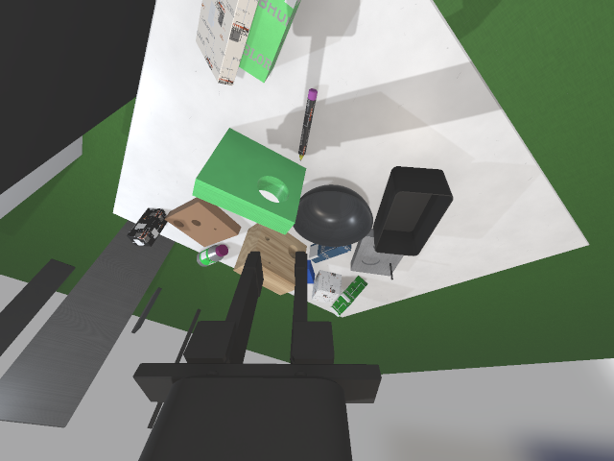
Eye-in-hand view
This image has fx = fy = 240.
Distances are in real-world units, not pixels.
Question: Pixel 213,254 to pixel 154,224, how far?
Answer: 14.8cm

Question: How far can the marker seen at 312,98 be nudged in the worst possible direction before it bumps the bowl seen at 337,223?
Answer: 5.0cm

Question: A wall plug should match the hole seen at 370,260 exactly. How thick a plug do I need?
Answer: 4.1cm

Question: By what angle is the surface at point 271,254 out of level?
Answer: 90°

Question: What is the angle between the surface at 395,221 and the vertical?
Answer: 90°

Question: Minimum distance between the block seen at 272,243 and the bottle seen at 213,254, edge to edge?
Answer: 9.8cm

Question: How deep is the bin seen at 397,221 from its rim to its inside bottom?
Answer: 6.1cm

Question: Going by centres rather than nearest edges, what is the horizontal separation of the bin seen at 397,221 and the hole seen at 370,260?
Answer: 16.8cm

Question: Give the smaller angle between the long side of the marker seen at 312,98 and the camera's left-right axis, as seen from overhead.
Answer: 80°

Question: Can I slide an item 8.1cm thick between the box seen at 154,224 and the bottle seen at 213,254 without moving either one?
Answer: yes

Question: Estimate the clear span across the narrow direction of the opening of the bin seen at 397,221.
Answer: 8.0cm

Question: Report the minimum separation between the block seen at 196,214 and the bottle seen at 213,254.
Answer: 1.3cm

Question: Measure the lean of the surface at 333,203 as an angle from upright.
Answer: 90°

